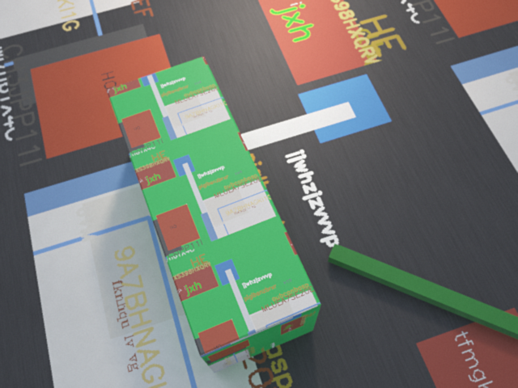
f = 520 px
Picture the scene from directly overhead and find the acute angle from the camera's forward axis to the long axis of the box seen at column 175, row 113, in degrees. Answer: 19
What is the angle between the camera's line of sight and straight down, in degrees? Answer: 26
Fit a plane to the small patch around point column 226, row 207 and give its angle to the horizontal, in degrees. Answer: 0
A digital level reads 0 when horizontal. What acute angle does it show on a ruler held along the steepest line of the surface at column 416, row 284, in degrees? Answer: 0
